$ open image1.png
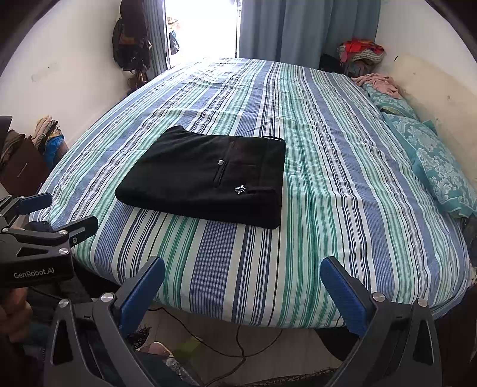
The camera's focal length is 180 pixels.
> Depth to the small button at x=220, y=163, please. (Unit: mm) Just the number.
333
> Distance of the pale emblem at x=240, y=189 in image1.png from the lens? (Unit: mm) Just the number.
296
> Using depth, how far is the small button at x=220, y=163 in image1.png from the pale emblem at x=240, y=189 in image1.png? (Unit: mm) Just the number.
74
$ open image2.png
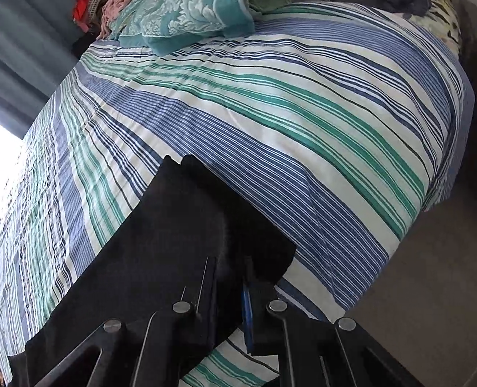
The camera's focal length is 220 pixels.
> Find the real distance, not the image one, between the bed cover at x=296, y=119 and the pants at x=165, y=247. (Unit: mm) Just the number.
142
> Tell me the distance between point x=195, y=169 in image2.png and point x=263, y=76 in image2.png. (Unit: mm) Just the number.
120
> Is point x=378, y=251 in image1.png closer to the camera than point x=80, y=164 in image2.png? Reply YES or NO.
YES
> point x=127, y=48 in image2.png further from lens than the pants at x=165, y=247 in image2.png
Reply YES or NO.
YES
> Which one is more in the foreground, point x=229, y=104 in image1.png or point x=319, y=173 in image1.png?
point x=319, y=173 in image1.png
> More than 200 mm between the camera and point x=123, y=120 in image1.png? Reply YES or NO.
YES
